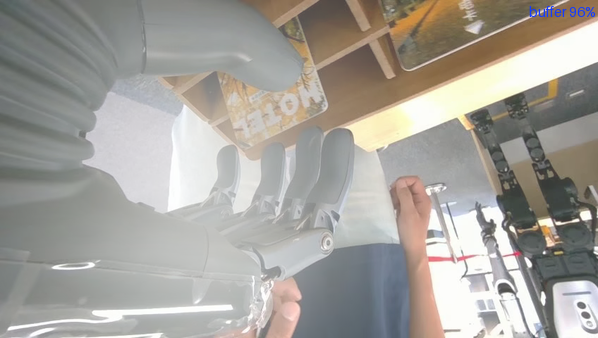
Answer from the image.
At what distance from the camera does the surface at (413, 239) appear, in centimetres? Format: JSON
{"answer_cm": 49.8}
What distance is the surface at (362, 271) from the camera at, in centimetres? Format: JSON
{"answer_cm": 38.4}
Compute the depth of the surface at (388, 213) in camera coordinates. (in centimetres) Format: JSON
{"answer_cm": 49.5}
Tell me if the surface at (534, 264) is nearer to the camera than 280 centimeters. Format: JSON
{"answer": true}
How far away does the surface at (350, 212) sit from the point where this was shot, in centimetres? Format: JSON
{"answer_cm": 46.7}
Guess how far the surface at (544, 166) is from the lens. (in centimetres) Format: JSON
{"answer_cm": 163.2}
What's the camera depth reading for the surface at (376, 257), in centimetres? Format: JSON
{"answer_cm": 39.2}
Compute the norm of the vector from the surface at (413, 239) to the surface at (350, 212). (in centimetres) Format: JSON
{"answer_cm": 12.4}
